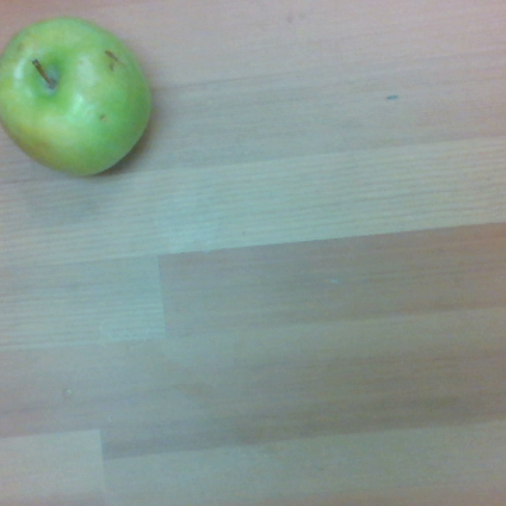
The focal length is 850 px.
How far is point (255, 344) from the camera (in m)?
0.41
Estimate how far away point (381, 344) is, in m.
0.41
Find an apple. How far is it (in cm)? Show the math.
Pixel: (70, 94)
Edge pixels: (14, 37), (127, 151)
Size in the image = sqrt((127 - 14)^2 + (151 - 37)^2) = 161 px
Real size ≈ 6.9 cm
Depth = focal length * real size / size in the image = 850 * 6.9 / 161 = 36.4 cm
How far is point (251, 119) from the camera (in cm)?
41.9
